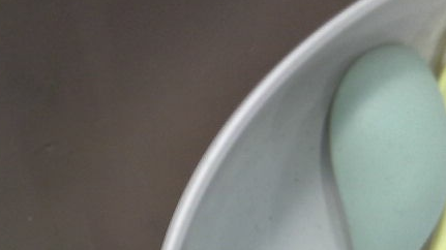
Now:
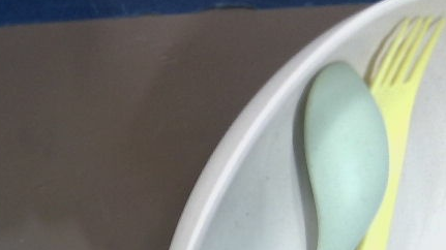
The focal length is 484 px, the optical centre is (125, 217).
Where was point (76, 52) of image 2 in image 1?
out of view
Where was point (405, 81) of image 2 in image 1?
out of view
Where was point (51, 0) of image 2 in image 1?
out of view
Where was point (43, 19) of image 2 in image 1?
out of view
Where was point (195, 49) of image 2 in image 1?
out of view
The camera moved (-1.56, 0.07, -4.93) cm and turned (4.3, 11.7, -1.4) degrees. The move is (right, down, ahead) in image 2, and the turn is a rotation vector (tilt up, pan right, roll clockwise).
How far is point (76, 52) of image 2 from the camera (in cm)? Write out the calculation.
Same point in image 1: out of view, so can't triangulate
Depth by eye: about 15.7 cm
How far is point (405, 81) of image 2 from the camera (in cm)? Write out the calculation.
Same point in image 1: out of view, so can't triangulate
Depth by eye: about 17.8 cm
